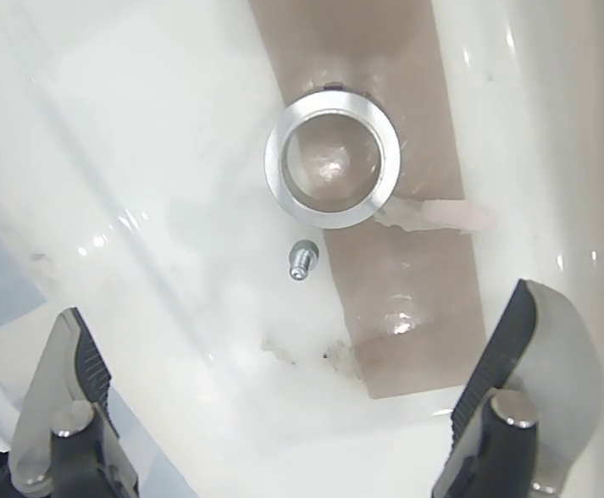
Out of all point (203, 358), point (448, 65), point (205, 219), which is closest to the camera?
point (448, 65)

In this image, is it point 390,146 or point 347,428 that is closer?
point 390,146

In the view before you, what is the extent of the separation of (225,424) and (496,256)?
0.171 m

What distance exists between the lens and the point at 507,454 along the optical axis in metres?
0.072

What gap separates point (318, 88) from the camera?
0.523 ft

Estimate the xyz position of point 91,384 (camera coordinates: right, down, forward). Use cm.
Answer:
(-5.2, 3.3, 9.5)

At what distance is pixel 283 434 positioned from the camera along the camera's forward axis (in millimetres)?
232

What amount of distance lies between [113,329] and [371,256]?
0.456ft

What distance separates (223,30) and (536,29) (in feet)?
0.355

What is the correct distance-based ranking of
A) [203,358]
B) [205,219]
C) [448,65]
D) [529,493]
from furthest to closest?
[203,358] > [205,219] > [448,65] > [529,493]

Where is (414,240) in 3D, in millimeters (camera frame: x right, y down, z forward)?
(50, -4, 179)

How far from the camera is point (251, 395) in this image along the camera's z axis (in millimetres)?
222

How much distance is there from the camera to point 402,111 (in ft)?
0.526

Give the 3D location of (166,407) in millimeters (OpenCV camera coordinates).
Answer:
(-78, 94, 229)

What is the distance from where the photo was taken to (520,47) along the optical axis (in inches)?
5.88

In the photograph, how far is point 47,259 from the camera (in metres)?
0.192

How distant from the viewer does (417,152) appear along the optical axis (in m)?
0.165

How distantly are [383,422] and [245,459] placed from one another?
9.0cm

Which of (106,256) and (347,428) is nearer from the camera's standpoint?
(106,256)

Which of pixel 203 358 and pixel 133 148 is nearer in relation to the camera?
pixel 133 148

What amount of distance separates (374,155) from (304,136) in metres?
0.029

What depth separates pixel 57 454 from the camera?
73 mm

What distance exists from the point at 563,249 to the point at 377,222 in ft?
0.255
